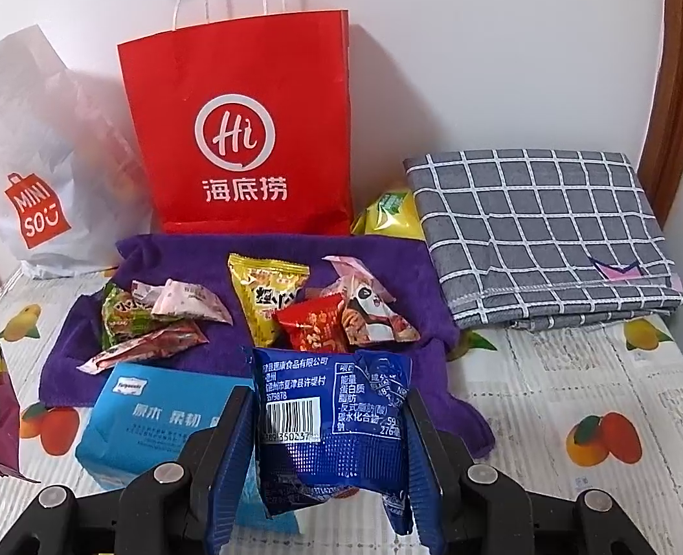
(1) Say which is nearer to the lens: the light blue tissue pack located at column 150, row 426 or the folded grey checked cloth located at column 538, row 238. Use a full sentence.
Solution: Of the light blue tissue pack located at column 150, row 426 and the folded grey checked cloth located at column 538, row 238, nearest the camera position is the light blue tissue pack.
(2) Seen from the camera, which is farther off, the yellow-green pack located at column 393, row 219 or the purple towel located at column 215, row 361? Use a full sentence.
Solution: Out of the yellow-green pack located at column 393, row 219 and the purple towel located at column 215, row 361, the one further from the camera is the yellow-green pack.
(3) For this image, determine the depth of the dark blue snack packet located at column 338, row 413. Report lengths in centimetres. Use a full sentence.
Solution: The picture puts the dark blue snack packet located at column 338, row 413 at a depth of 9.7 cm.
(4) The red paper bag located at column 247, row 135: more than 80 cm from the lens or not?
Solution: no
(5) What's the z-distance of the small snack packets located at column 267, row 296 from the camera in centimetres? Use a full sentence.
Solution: The small snack packets located at column 267, row 296 are at a depth of 31.8 cm.
